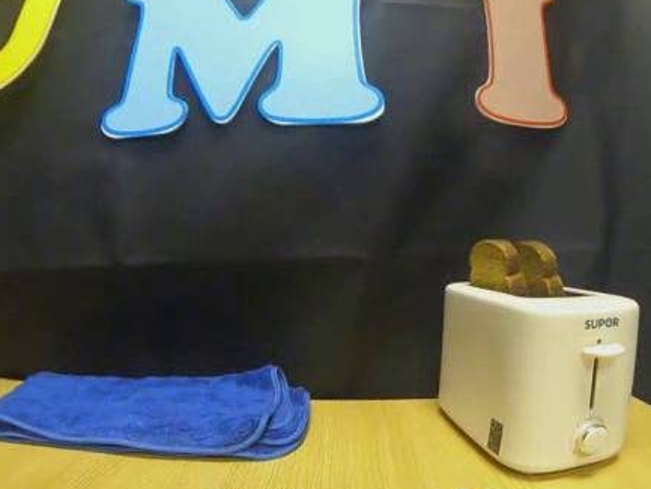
<question>At what distance from the camera does pixel (394, 321) appear? Report lengths in centimetres. Format: JSON</question>
<answer>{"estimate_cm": 55.6}</answer>
<question>Depth to pixel (50, 98), please. Report lengths in centimetres. Format: JSON</question>
<answer>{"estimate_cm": 54.5}</answer>
<question>Pixel (327, 331) is how far from the camera? Report lengths in centimetres. Format: JSON</question>
<answer>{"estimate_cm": 55.3}</answer>
<question>Please report the distance between the lens and pixel (235, 160). Report lengths in centimetres. Format: JSON</question>
<answer>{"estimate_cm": 55.2}</answer>
